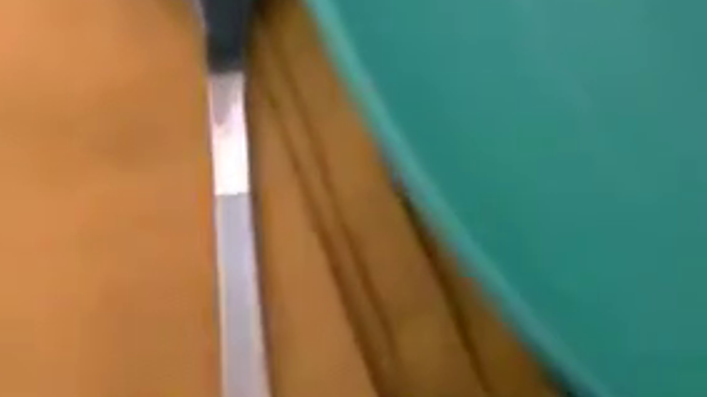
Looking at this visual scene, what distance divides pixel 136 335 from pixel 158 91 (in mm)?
36

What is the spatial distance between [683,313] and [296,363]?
49mm

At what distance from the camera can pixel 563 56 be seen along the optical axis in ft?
0.388

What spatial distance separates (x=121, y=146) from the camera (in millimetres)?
117

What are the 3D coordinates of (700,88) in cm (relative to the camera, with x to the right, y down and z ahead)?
(4.5, -1.4, 12.0)

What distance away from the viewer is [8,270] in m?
0.112

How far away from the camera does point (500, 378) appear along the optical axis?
0.111m

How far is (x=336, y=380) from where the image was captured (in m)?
0.109

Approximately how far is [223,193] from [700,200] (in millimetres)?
63

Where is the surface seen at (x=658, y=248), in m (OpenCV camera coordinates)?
(0.038, 0.007, 0.112)

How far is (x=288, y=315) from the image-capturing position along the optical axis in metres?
0.111

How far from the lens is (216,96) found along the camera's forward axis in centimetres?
11.6

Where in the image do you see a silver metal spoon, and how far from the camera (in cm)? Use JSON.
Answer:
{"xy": [236, 213], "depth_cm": 11.3}

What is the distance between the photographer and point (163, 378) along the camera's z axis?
10.9cm
